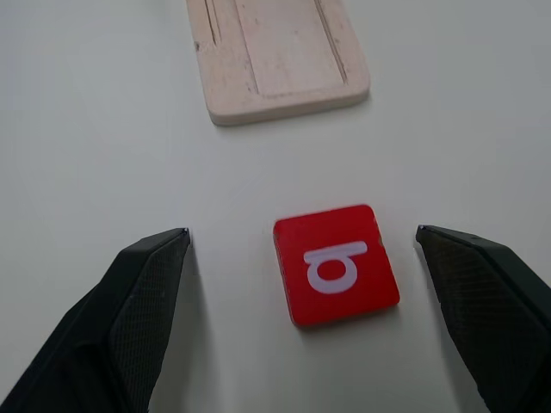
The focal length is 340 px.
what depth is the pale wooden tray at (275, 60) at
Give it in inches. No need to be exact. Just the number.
5
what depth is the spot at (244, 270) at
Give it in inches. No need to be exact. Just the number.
4
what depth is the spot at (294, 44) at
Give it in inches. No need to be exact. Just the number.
5
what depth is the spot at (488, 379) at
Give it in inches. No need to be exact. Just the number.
3
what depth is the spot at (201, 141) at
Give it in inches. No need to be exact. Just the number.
5
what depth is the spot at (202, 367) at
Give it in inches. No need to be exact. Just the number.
4
